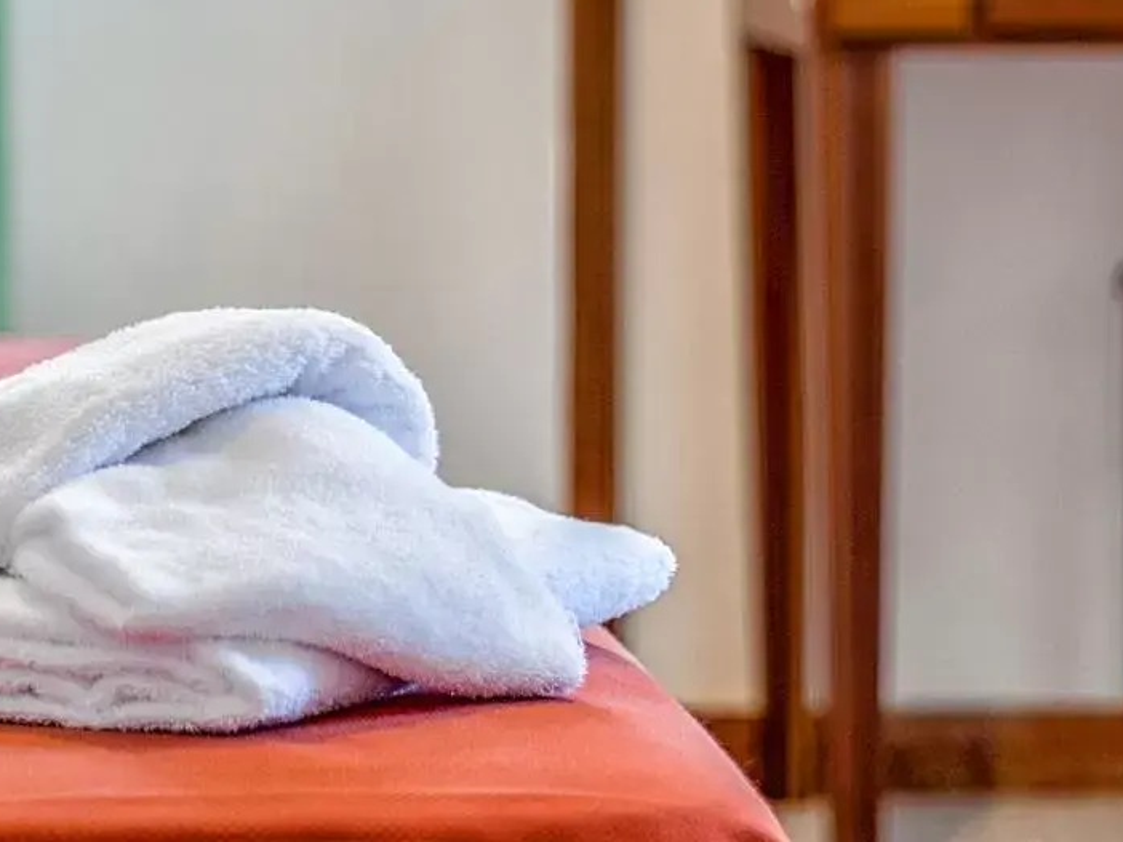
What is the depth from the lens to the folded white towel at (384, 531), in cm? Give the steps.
Edges: (53, 490), (654, 598)
Physical size parallel to the image plane ≈ 32.5 cm
Size in the image = √((654 − 53)² + (598 − 490)²) = 611 px
Focal length ≈ 6080 px
Depth = focal length × physical size ÷ size in the image = 6080 × 32.5 ÷ 611 = 323.4 cm
